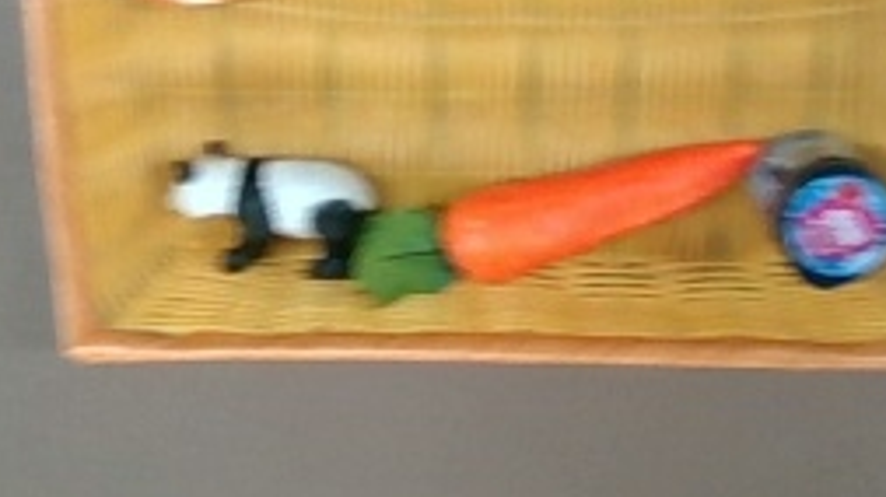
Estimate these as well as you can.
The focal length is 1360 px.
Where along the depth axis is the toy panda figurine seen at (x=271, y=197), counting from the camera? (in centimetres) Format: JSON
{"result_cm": 60.2}
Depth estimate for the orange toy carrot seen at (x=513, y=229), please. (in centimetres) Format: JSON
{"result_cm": 59.3}
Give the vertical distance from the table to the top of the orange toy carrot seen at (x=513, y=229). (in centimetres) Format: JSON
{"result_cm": 4.0}
